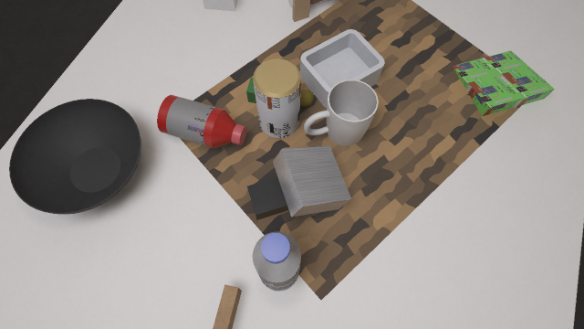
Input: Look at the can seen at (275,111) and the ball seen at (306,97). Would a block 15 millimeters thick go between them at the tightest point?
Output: no
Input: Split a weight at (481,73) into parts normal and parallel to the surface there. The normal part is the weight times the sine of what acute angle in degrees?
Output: about 76 deg
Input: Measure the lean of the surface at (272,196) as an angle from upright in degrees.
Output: about 90 deg
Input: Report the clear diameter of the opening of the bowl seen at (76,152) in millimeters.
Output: about 178 millimeters
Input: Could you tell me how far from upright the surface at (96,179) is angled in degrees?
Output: about 90 deg
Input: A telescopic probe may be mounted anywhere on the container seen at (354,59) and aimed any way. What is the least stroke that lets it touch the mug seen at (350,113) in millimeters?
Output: about 10 millimeters
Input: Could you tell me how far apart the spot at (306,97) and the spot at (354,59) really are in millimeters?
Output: about 128 millimeters
